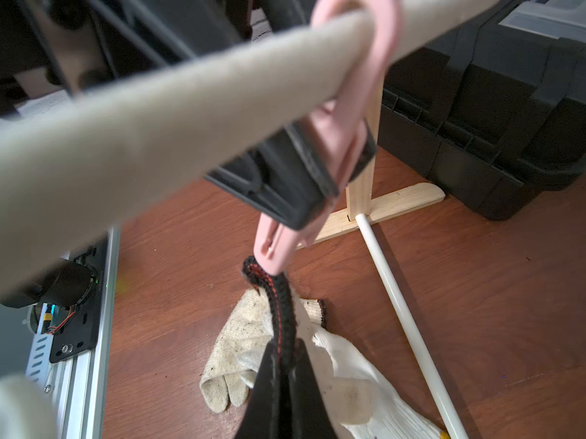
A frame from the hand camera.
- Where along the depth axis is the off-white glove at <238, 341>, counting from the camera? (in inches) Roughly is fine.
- 11 inches
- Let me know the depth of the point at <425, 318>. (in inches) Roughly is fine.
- 11 inches
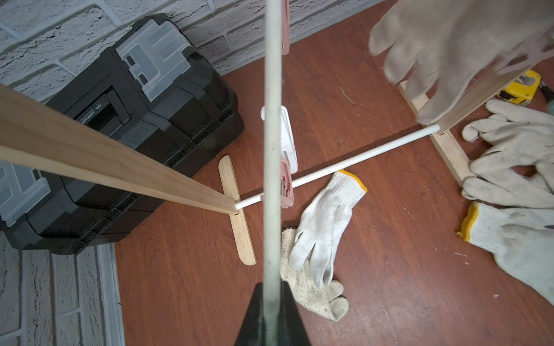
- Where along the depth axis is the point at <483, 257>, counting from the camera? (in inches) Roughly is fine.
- 13 inches
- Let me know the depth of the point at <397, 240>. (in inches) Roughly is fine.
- 14 inches
